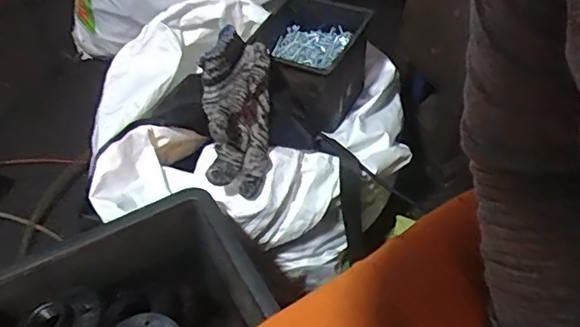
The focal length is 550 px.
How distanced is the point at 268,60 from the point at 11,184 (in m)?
0.542

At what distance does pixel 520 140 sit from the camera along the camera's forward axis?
0.322m

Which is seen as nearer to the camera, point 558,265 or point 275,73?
point 558,265

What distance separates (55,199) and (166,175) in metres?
0.269

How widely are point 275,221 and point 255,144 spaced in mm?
94

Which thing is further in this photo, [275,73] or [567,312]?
[275,73]

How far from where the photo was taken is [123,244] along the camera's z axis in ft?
1.914

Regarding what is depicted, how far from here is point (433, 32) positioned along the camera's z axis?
807 mm

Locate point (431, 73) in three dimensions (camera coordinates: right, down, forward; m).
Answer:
(0.230, -0.147, 0.893)

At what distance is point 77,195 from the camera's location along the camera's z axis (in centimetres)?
87.9

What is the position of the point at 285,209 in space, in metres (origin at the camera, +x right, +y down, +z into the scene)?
(-0.005, 0.055, 0.656)

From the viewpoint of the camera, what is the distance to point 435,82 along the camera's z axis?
912mm

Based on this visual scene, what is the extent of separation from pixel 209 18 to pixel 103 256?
35.2cm

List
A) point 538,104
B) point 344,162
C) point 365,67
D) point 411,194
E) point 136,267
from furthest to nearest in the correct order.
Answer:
point 411,194
point 365,67
point 344,162
point 136,267
point 538,104

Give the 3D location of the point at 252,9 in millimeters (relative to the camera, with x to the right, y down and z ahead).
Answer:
(-52, -215, 766)

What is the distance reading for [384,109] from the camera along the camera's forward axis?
0.766 m

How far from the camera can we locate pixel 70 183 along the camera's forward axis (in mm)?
881

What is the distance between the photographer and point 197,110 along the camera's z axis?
2.349ft

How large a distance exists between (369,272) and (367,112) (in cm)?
38.6

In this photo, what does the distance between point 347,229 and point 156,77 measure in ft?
1.072

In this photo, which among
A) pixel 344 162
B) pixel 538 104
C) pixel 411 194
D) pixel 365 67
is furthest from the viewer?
pixel 411 194

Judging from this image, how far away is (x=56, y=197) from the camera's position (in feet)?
2.815

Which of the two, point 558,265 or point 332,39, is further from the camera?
point 332,39
